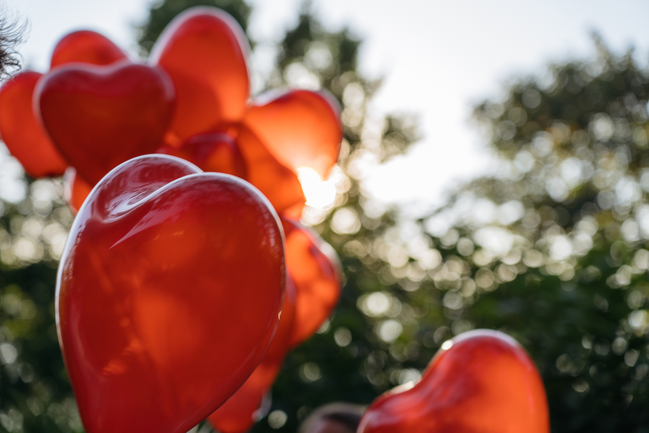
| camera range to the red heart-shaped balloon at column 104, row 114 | 1.22m |
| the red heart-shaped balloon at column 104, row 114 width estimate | 0.26m |
